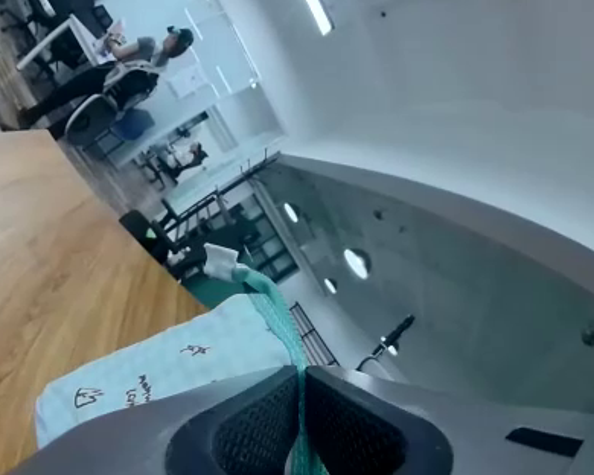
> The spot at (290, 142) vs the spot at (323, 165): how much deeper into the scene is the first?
1.13 m
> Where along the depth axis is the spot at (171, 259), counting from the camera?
1.57 m
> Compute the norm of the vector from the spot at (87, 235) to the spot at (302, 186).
6.52 m
